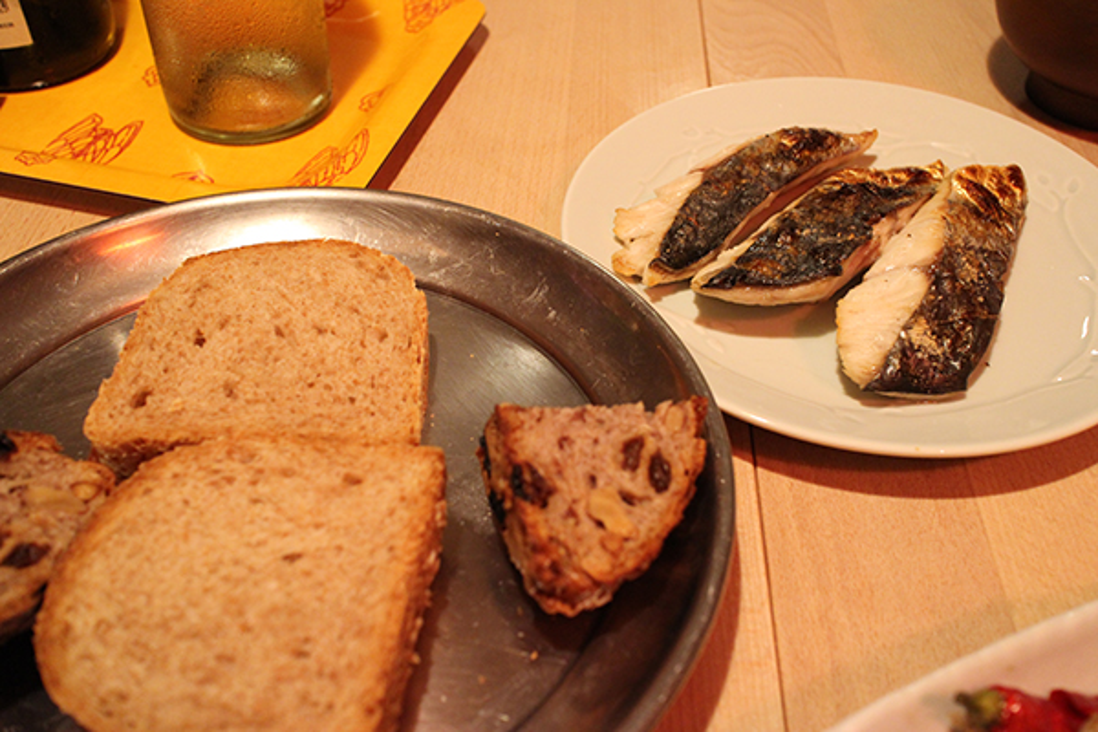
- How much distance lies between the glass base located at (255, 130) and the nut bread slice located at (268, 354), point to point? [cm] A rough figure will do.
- 15 cm.
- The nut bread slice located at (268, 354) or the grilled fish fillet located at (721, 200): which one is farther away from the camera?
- The grilled fish fillet.
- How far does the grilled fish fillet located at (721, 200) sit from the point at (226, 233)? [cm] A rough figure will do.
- 18 cm.
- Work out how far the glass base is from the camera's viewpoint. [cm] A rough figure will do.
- 40 cm.
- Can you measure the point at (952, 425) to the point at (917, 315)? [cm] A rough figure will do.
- 4 cm.
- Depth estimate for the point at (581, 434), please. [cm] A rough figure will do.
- 27 cm.
